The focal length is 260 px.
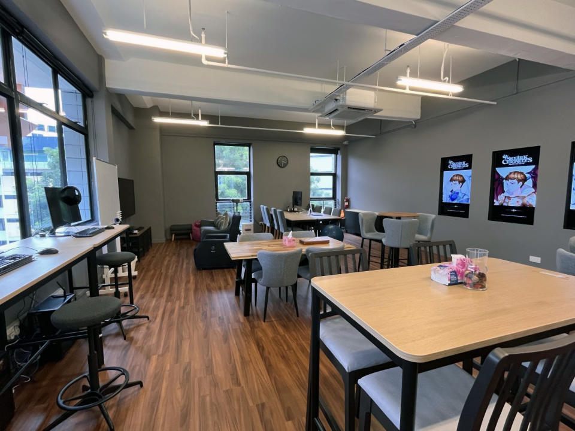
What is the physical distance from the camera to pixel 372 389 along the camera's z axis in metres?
1.11

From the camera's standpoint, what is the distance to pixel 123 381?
1.98 meters

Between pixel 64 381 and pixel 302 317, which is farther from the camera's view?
pixel 302 317

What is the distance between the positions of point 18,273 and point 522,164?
6.16 m

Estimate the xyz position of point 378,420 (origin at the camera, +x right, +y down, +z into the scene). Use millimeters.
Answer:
(366, 823, 1055)

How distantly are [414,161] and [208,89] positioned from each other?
4852mm

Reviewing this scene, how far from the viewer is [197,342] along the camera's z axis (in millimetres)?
2480

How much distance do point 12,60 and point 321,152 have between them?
765cm

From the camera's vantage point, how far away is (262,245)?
340 cm

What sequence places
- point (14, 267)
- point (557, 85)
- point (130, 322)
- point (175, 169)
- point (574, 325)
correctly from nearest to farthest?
1. point (574, 325)
2. point (14, 267)
3. point (130, 322)
4. point (557, 85)
5. point (175, 169)

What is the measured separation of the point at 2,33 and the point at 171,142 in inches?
204

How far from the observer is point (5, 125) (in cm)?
227

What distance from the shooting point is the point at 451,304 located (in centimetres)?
122

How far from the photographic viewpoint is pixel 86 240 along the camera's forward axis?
2359mm

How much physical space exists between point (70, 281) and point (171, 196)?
5.05m

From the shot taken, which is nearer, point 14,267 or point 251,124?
point 14,267

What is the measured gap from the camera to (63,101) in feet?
11.4

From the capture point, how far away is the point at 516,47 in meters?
3.01

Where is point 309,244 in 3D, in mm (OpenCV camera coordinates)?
(280, 372, 3367)

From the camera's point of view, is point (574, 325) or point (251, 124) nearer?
point (574, 325)

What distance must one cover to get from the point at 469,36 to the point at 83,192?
17.9ft

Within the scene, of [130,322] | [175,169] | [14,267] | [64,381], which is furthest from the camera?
[175,169]

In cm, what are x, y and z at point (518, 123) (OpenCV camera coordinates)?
(380, -151, 433)
